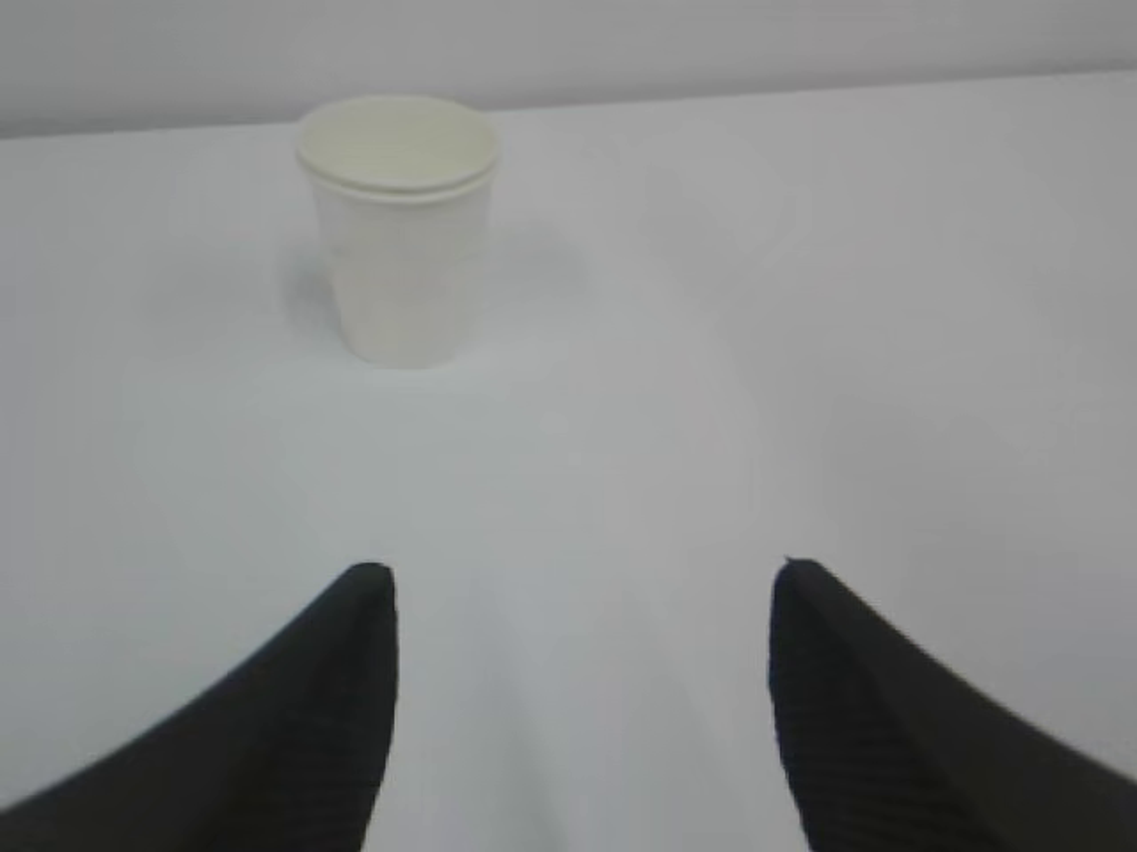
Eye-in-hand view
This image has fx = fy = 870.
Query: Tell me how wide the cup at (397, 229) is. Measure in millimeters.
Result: 58 mm
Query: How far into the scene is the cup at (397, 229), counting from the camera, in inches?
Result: 11.5 in
